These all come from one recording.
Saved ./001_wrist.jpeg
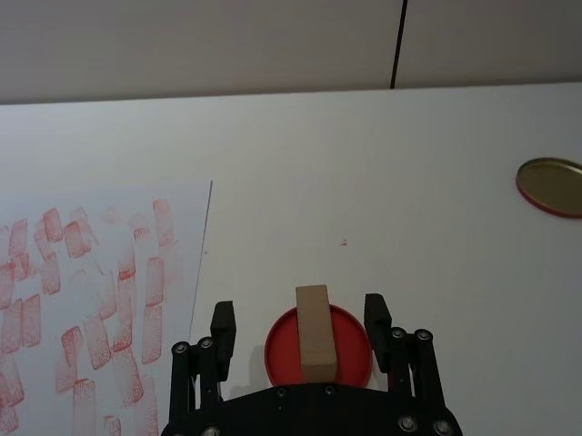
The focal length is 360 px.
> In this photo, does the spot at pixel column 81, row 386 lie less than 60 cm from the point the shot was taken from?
Yes
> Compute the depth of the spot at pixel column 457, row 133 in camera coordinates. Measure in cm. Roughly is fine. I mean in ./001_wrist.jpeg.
About 35 cm
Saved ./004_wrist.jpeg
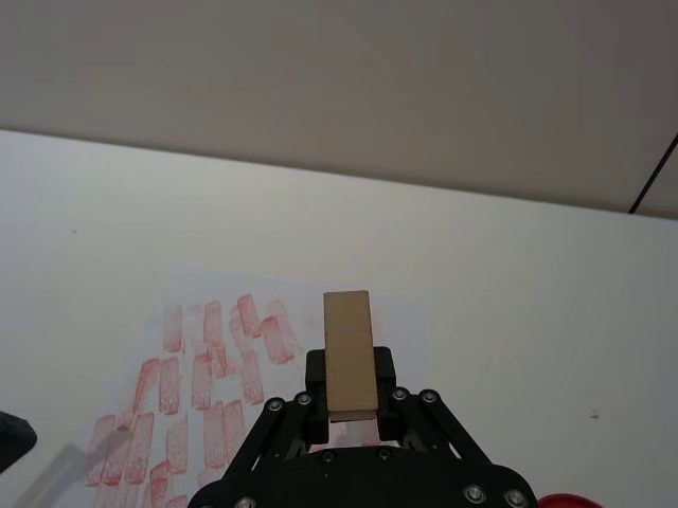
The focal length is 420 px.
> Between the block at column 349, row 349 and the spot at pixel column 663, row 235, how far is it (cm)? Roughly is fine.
About 35 cm
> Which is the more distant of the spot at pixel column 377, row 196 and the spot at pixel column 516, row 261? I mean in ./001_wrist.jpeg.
The spot at pixel column 377, row 196
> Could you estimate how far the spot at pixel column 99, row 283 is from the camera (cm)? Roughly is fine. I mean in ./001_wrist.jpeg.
About 27 cm
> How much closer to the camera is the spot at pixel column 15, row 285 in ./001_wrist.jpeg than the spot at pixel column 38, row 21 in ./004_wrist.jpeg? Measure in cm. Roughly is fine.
14 cm
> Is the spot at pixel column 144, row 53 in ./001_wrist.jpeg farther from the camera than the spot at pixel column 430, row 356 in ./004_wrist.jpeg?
Yes
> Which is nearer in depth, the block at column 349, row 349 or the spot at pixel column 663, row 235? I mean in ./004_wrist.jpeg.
The block at column 349, row 349
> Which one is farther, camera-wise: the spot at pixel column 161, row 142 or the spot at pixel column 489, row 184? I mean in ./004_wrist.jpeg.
The spot at pixel column 161, row 142
